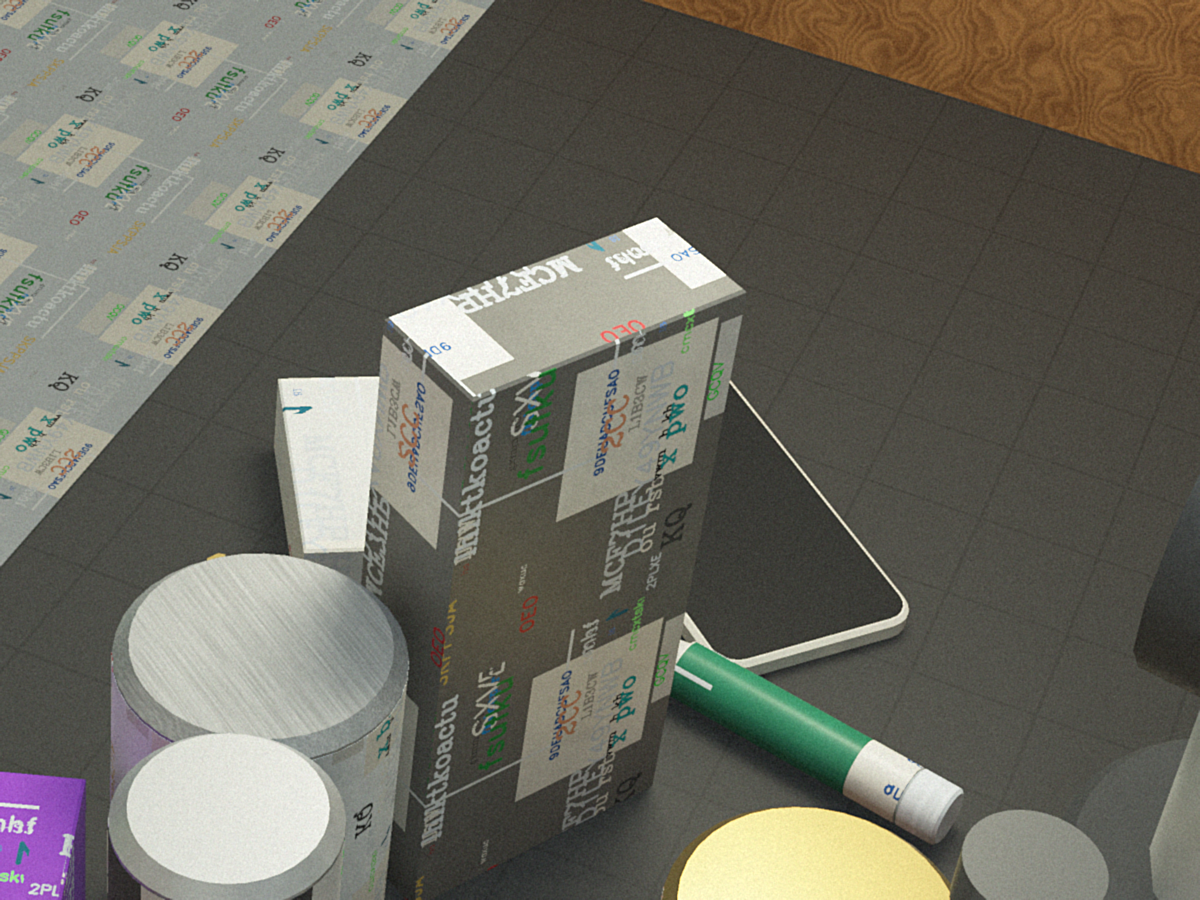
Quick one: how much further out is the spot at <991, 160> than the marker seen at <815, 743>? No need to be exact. Approx. 28 cm
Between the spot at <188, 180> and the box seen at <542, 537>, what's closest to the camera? The box seen at <542, 537>
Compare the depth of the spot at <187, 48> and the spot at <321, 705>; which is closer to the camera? The spot at <321, 705>
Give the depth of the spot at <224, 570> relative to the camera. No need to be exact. Approx. 73 cm
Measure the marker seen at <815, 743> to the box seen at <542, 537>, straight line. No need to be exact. Approx. 15 cm
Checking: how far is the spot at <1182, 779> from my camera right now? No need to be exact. Approx. 77 cm
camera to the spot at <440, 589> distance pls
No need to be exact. Approx. 71 cm
